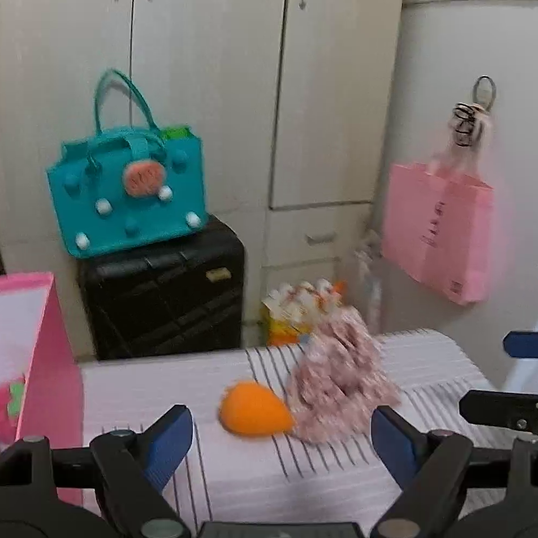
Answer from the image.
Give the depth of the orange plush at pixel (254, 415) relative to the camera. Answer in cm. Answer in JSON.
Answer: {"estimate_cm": 27.2}
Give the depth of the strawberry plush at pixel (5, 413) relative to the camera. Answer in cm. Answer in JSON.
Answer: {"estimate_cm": 22.5}
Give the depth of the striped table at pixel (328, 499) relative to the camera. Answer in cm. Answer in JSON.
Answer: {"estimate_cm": 25.0}
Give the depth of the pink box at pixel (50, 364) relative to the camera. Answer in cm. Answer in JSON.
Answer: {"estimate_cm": 20.9}
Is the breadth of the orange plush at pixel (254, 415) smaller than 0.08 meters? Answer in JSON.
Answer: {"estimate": true}
